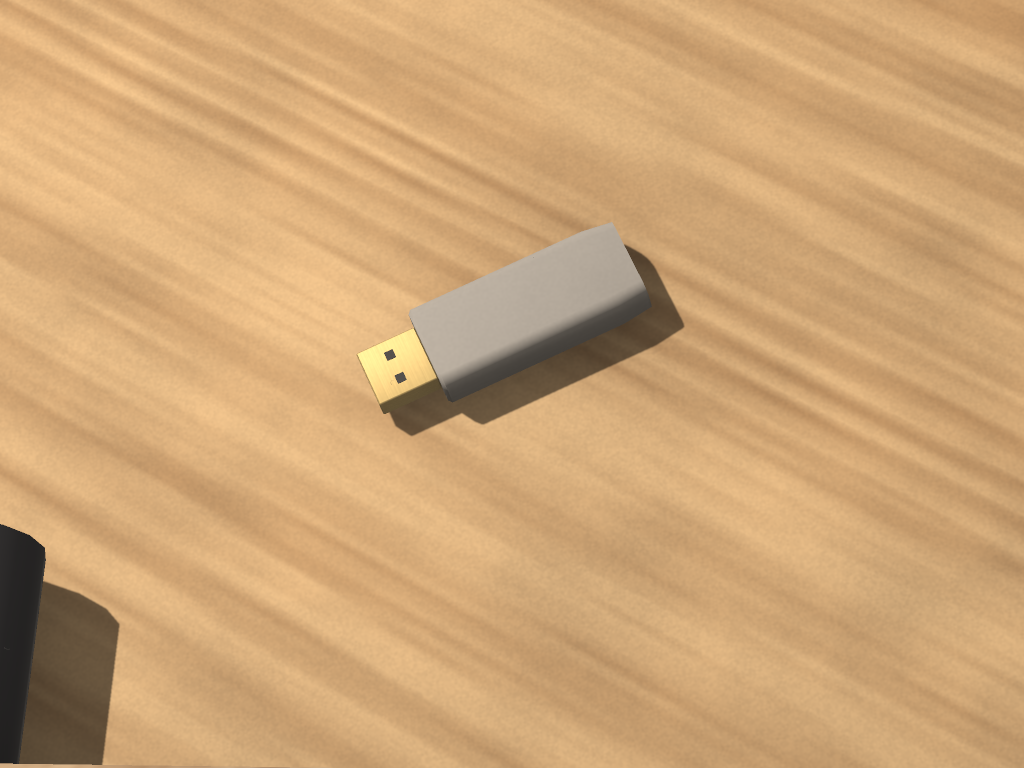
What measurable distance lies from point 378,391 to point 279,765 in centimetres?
7.2

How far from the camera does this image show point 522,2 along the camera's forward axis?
2.423 ft

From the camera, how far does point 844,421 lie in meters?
0.689

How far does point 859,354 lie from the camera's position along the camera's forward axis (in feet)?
2.277

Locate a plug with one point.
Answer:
(509, 320)

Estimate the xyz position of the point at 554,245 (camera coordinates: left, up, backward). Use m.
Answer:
(-0.008, 0.026, -0.704)

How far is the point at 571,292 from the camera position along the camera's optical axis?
0.699 m

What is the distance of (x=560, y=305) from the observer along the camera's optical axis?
698 millimetres

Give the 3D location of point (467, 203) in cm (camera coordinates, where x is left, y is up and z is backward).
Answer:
(0.9, 3.4, -72.1)

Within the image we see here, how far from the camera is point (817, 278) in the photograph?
2.303ft

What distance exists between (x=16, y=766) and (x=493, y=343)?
117 mm

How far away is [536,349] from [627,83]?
6.2 cm

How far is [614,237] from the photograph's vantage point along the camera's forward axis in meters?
0.702

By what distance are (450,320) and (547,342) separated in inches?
0.74

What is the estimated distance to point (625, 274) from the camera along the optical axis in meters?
0.699

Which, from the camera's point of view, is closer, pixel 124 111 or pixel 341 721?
pixel 341 721
